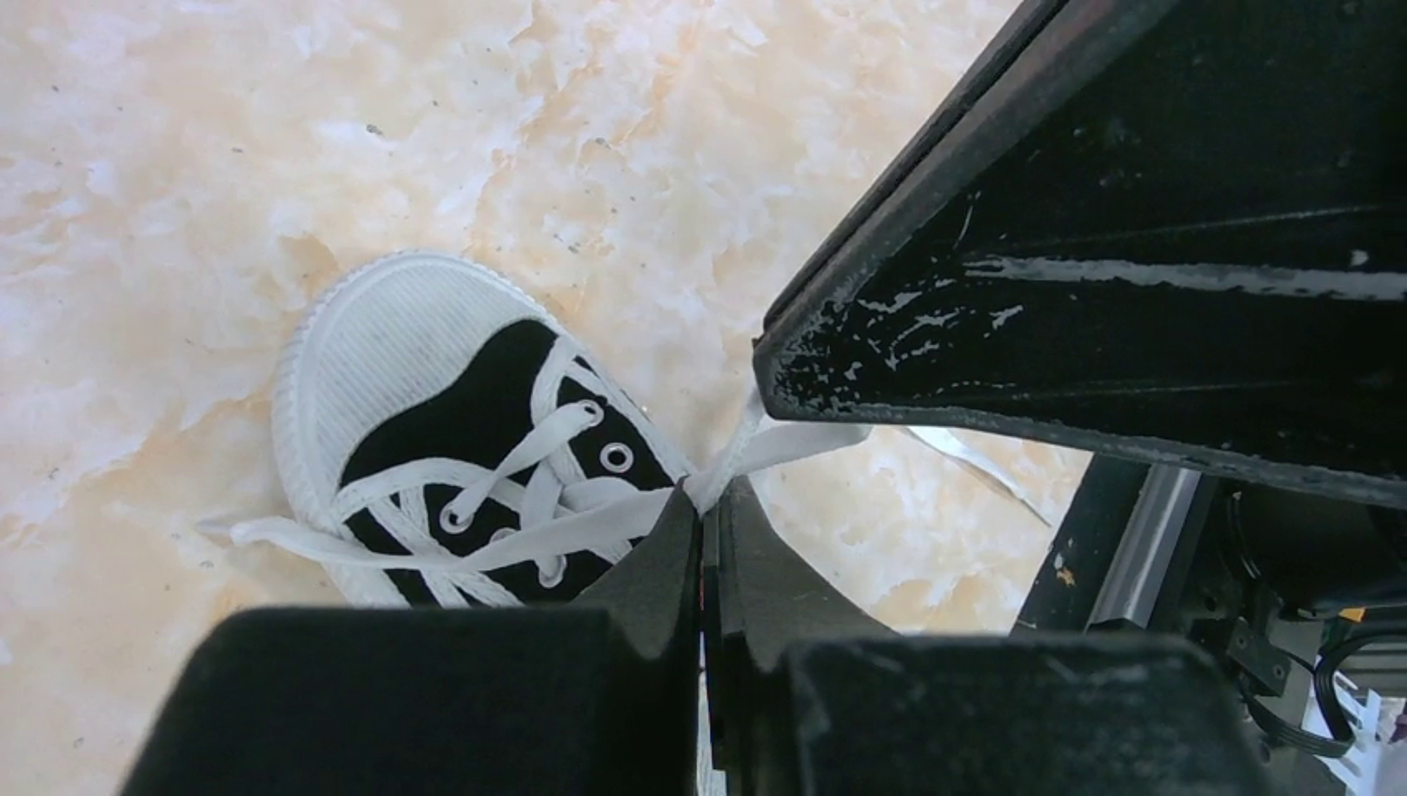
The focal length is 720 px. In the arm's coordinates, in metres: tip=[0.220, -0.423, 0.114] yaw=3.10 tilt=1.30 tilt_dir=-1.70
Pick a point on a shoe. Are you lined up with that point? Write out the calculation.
Shoe: at (481, 473)
Going straight down, the gripper lands at: (715, 491)
Gap right in the picture ≈ -0.048 m
Gap up in the picture ≈ 0.014 m
Picture right, in the arm's axes = (cos(yaw), sin(yaw)) = (cos(3.10), sin(3.10)) = (-0.999, 0.042)
Picture up, in the arm's axes = (-sin(yaw), cos(yaw)) = (-0.042, -0.999)
Move = gap right * picture right + gap up * picture up = -0.048 * (-0.999, 0.042) + 0.014 * (-0.042, -0.999) = (0.047, -0.016) m
Goal = tip + move = (0.220, -0.423) + (0.047, -0.016) = (0.267, -0.439) m
Length of the move = sqrt(0.047^2 + (-0.016)^2) = 0.050 m
Lined up (within 0.02 m)? 0.050 >= 0.02, so no
